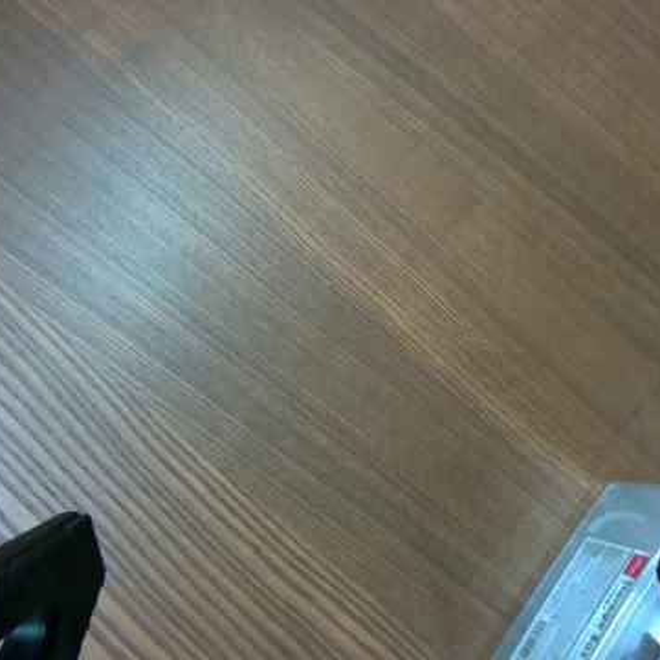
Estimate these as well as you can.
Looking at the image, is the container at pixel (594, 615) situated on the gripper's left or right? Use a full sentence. To center on the container, the arm must translate right.
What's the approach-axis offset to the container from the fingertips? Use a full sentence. The forward distance from the fingertips along the approach axis to the container is 11.7 cm.
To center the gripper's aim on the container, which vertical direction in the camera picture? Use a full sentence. For pointing at the container, the required shift in the wrist image is down.
